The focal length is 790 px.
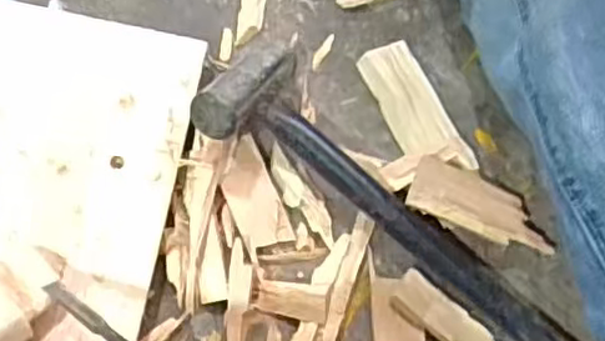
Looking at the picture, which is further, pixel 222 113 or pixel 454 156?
pixel 454 156

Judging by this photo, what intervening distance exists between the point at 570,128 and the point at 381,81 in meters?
0.155

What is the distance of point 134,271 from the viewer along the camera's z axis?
485mm

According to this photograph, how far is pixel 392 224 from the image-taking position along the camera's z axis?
50.7cm

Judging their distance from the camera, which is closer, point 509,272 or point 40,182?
point 40,182

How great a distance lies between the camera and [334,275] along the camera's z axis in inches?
20.25

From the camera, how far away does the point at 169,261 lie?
511 millimetres

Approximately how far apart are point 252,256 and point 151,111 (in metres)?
0.114

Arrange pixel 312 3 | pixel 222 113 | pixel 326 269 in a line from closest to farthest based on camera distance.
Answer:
pixel 222 113 → pixel 326 269 → pixel 312 3

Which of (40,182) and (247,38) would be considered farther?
(247,38)

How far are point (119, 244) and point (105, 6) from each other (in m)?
0.174

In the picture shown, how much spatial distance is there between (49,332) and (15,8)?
216 millimetres

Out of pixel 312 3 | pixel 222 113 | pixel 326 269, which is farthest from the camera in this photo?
pixel 312 3

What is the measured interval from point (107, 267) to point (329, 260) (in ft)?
0.468

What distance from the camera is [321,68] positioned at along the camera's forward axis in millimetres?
556

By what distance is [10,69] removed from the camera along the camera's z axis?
1.657 ft

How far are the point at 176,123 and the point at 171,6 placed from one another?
0.095 m

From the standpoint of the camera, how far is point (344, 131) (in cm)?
55.0

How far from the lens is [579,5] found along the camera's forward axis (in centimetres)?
44.5

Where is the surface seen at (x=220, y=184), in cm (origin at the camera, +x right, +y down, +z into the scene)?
(-5.4, 0.9, 51.5)

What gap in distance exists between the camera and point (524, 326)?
51.1 cm

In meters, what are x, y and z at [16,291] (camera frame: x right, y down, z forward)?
(-0.166, 0.070, 0.446)

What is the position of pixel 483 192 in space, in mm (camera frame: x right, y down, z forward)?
(115, 15, 524)
